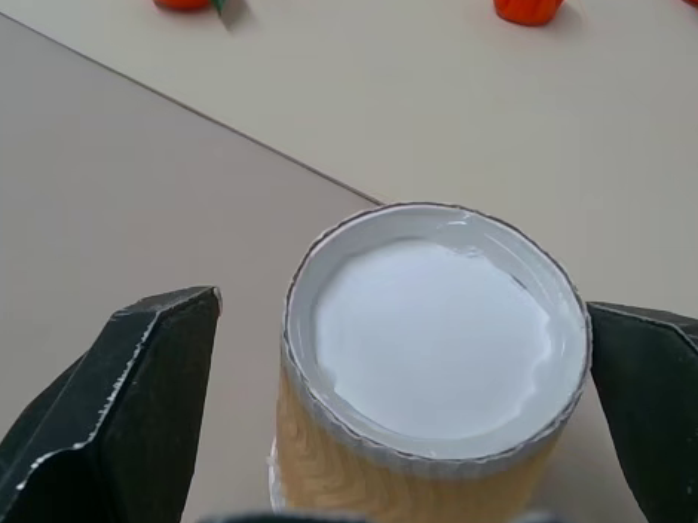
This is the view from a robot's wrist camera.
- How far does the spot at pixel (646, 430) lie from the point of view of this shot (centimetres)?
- 8.3 centimetres from the camera.
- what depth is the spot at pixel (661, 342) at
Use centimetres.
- Close to 8.0 centimetres.
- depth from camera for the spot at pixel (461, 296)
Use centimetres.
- I'd say 9.5 centimetres.
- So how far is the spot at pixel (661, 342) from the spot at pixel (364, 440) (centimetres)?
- Roughly 4.3 centimetres.
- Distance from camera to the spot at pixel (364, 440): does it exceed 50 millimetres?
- Yep.
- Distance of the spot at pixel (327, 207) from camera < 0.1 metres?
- Nope.
